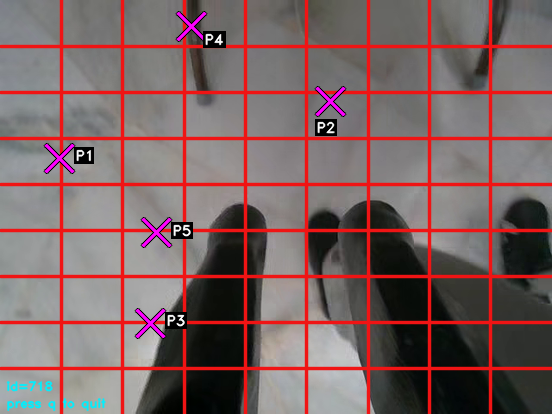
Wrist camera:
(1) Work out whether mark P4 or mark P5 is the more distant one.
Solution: mark P5
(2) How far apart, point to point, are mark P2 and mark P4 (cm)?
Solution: about 24.1 centimeters
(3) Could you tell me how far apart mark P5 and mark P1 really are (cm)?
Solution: about 22.1 centimeters
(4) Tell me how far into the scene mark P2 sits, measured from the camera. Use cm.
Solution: about 59.1 centimeters
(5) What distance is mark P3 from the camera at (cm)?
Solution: about 63.9 centimeters
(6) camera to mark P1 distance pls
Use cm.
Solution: about 63.4 centimeters
